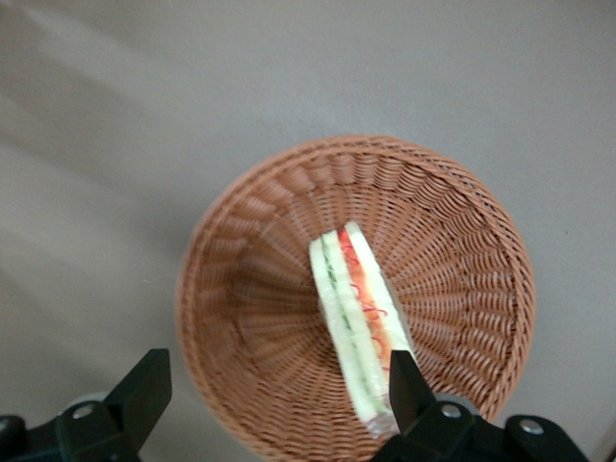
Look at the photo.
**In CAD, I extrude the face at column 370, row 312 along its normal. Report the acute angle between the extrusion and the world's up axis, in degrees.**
41

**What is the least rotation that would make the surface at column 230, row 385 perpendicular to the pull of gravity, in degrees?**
54

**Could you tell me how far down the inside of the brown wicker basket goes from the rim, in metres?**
0.045

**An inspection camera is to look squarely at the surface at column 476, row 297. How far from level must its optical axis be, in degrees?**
29

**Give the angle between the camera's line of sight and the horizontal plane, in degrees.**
84

